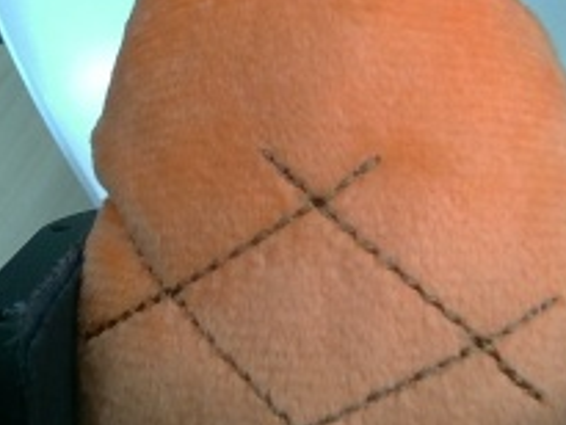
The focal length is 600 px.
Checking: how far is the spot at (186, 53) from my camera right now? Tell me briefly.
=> From the lens, the spot at (186, 53) is about 69 millimetres away.
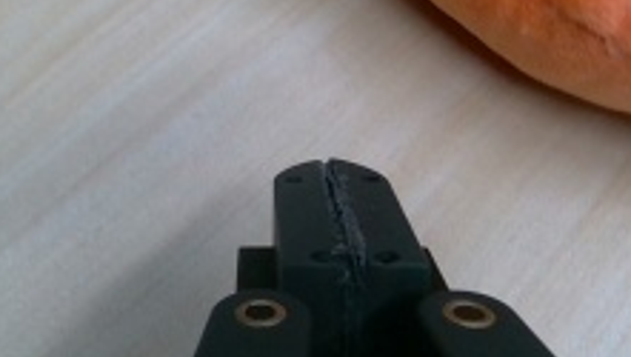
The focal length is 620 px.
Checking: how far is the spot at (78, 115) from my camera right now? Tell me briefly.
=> From the lens, the spot at (78, 115) is about 140 millimetres away.
